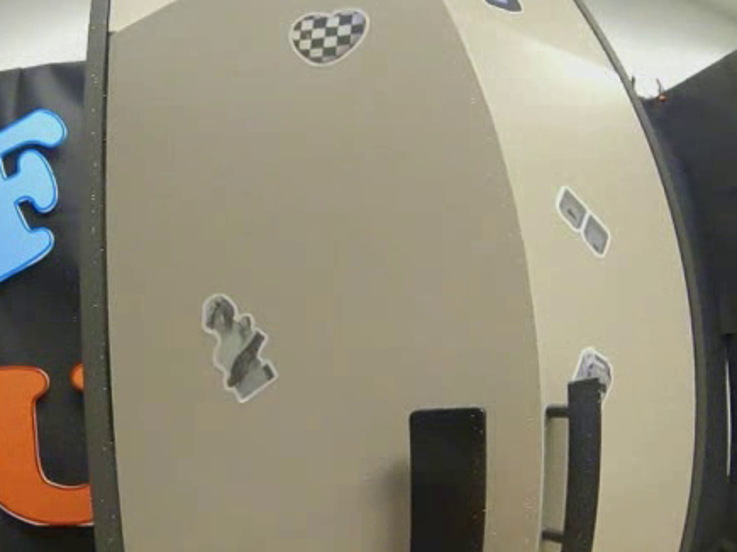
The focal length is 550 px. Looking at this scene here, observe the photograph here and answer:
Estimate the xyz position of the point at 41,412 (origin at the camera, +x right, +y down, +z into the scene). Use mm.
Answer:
(-530, 253, 744)

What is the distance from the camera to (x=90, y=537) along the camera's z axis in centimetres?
70.9

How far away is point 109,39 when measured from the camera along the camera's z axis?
368 millimetres

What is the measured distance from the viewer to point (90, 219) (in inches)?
12.98

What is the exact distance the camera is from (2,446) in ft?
2.280

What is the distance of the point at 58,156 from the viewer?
850 mm

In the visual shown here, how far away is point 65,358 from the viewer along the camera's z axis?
0.782m

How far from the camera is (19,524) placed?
67.0cm

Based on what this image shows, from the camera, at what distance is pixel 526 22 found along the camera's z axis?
47.2 centimetres

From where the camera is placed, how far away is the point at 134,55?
1.146 feet
